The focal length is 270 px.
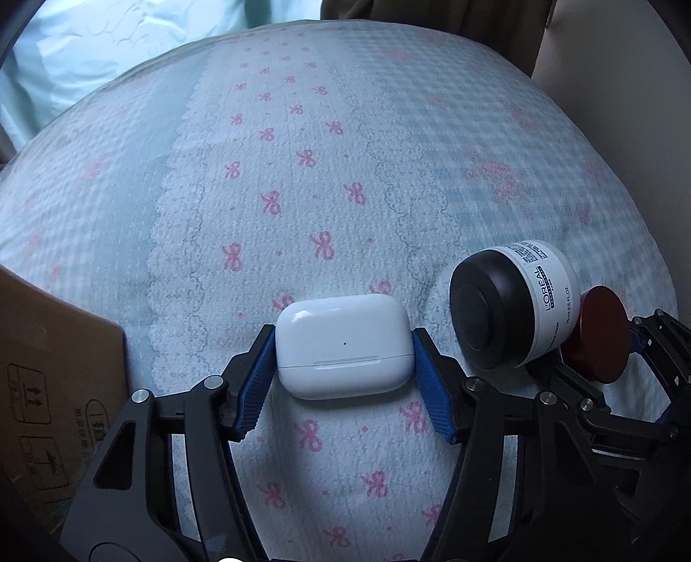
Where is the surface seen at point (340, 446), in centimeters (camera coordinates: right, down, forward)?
(-0.2, 7.9, 9.7)

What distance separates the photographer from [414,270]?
0.430 feet

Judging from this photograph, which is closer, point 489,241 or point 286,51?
point 489,241

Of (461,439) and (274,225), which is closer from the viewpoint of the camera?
(461,439)

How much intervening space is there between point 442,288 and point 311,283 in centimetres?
6.5

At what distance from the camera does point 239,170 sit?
0.150 m

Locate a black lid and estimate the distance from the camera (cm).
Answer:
(514, 303), 8.0 cm

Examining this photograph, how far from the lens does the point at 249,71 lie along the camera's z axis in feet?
0.696

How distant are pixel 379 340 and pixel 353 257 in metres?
0.045

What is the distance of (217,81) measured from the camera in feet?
0.675

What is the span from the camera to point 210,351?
0.361 feet

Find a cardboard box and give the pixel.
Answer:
(56, 389)

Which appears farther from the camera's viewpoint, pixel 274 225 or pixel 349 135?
pixel 349 135

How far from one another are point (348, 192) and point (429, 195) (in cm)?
4.8

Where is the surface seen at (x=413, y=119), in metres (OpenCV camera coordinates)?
(0.053, -0.114, 0.181)

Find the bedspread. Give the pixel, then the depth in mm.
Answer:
[302,173], 151 mm

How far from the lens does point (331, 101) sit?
18.6 centimetres

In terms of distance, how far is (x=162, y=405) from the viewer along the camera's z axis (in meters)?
0.062

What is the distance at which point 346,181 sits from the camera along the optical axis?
15.0cm
